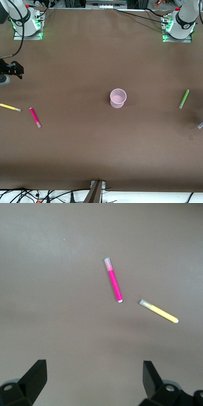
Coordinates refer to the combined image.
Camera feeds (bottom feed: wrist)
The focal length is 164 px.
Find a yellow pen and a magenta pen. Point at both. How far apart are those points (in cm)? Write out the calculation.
Yellow pen: pixel (159, 311), depth: about 49.9 cm
Magenta pen: pixel (113, 280), depth: about 47.5 cm
Offset across the image: about 16.8 cm
Depth offset = 49.9 - 47.5 = 2.4 cm
Distance = sqrt(offset across the image^2 + depth offset^2) = sqrt(16.8^2 + 2.4^2) = 17.0 cm
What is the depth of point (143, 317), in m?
0.508
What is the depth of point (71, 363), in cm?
53.0
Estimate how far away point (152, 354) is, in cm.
53.0
